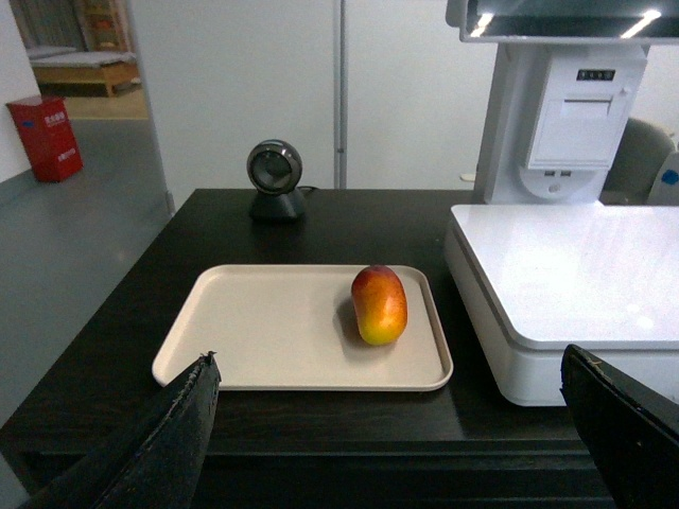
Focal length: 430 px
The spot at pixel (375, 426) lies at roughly 38.4 cm from the camera.
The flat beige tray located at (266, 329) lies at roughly 49.5 cm from the camera.
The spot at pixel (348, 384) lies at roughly 41.1 cm from the camera.
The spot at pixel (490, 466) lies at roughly 36.9 cm from the camera.
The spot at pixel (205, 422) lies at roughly 9.2 cm from the camera.
